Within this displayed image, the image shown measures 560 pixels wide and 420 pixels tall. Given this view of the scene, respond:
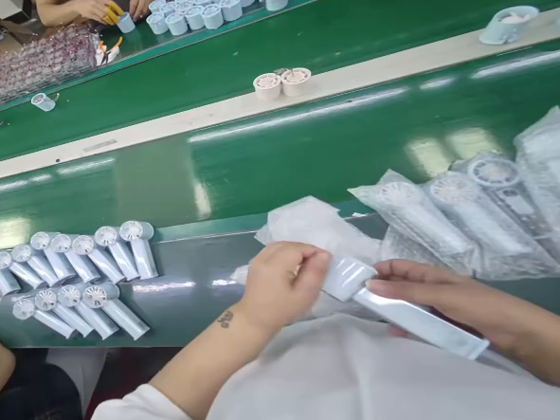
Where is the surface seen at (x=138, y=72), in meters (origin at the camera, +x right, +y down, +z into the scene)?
(-0.385, -0.536, 0.759)

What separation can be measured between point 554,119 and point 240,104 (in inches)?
18.49

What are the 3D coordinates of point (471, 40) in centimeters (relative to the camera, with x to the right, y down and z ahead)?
(33.9, -43.0, 72.2)

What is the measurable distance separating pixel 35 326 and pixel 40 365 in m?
0.23

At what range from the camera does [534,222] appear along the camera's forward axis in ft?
1.98

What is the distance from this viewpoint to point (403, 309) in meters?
0.39

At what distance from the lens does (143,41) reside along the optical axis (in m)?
0.85

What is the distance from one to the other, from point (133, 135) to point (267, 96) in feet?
1.14

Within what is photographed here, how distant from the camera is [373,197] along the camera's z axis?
59.3 centimetres

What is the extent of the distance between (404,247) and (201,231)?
341 millimetres

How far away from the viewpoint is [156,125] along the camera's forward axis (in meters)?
0.70

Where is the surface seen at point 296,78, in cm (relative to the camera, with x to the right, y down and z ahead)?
(3.5, -37.0, 67.5)

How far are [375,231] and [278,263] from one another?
31.5cm

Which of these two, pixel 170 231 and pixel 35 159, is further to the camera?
pixel 35 159

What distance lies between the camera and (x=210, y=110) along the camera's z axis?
0.70 meters

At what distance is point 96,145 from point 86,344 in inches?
25.22

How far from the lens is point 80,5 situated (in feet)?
2.30

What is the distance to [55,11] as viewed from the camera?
73.6 cm

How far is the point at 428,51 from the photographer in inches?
28.16
